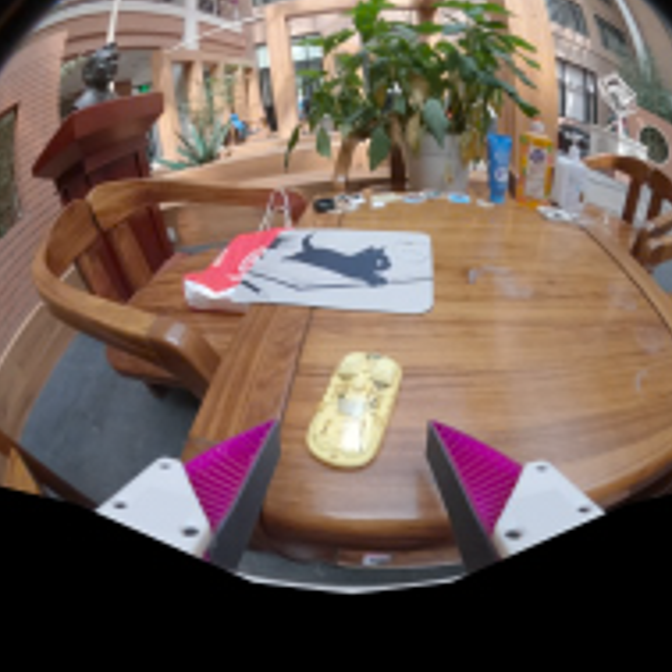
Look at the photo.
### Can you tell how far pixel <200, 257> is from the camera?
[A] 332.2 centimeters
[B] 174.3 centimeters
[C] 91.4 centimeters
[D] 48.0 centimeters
C

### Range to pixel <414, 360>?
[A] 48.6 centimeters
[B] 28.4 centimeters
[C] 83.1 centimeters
B

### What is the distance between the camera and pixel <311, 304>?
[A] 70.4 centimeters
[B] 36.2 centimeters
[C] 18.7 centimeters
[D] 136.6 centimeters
B

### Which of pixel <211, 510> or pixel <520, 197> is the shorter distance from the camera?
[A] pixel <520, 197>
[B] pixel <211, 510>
B

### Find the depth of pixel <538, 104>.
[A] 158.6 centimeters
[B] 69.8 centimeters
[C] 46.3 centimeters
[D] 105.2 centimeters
D

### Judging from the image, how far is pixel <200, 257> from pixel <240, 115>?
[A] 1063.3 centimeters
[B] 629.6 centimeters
B

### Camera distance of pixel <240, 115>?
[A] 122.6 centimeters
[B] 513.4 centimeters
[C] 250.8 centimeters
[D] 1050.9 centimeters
B

